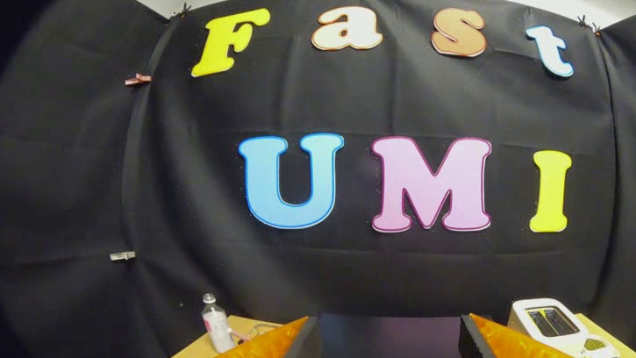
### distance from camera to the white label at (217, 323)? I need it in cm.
about 57.5 cm

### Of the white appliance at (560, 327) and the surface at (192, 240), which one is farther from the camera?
the surface at (192, 240)

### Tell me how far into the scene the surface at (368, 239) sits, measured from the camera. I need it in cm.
about 79.1 cm

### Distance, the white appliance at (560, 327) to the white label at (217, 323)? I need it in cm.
about 73.5 cm

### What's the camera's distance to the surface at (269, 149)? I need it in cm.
about 87.1 cm

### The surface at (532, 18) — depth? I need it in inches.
about 30.3 in

